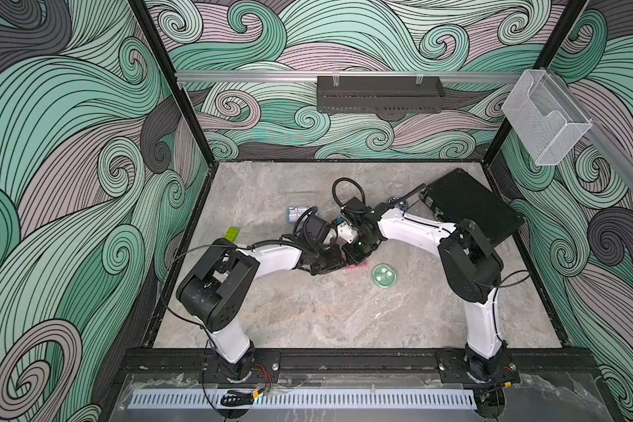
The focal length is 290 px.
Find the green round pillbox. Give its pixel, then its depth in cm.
(384, 276), 89.9 cm
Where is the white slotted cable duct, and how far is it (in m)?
(436, 399), 0.710 m
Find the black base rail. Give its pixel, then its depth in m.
(132, 361), 0.767 m
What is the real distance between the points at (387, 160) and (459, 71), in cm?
43.6
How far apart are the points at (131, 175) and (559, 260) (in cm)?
128.0
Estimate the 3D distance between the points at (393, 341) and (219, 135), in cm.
97.5
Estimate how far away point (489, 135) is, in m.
1.178
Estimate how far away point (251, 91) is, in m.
1.037
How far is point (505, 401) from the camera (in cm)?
70.6
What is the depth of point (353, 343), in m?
0.788
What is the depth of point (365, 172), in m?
1.203
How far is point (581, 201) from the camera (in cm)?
81.1
